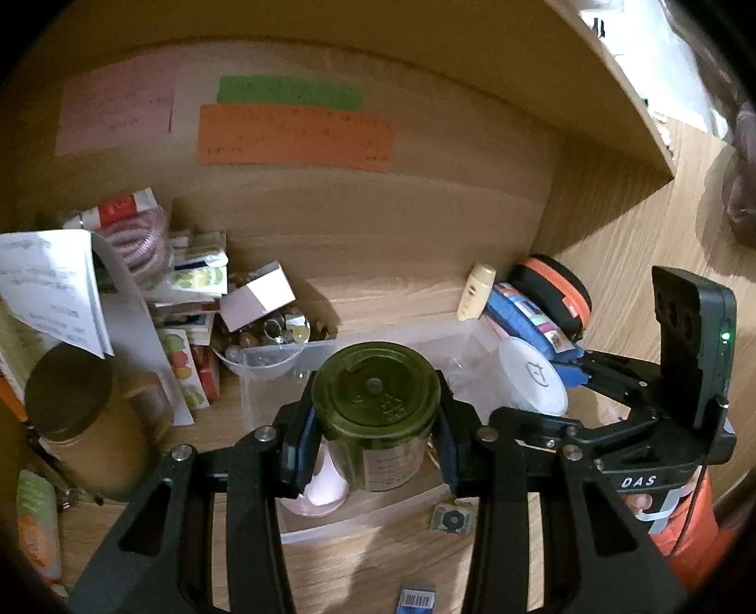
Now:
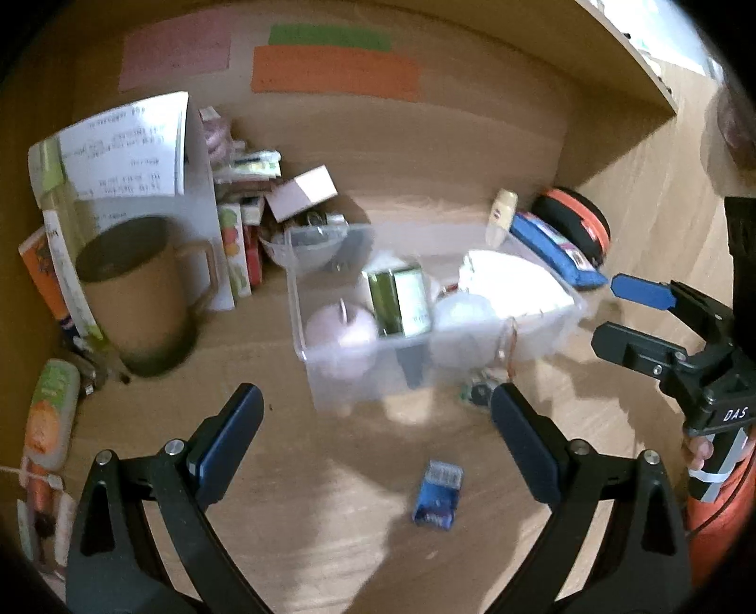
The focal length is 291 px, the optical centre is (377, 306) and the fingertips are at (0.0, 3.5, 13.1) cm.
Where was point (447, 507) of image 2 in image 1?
out of view
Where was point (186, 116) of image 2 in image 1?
[94, 261]
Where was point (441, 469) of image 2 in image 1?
[415, 595]
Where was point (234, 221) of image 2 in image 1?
[180, 345]
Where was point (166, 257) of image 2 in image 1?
[113, 404]
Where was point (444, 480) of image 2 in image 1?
[417, 603]
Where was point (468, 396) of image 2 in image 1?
[440, 524]
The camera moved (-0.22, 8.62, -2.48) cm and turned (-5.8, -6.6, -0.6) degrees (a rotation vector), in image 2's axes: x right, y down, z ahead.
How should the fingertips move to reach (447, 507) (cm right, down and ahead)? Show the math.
Same point in image 1: out of view, so can't triangulate
Estimated depth ≈ 14.8 cm
Right of the camera ≈ 4.5 cm
Down from the camera ≈ 12.7 cm
Offset = (right, down, depth) - fingertips = (4.5, 12.7, 14.8) - (0.0, 3.5, 13.1) = (4.5, 9.2, 1.7) cm
Between the fingers? no
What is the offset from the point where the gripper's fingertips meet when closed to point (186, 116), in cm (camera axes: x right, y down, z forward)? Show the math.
Same point in image 1: (94, 261)
Lens distortion: too large to triangulate
Estimated depth ≈ 12.1 cm
Right of the camera ≈ -11.8 cm
Down from the camera ≈ -11.7 cm
Offset = (right, down, depth) - fingertips = (-11.8, -11.7, 12.1) - (0.0, 3.5, 13.1) = (-11.8, -15.2, -1.0) cm
Between the fingers? no
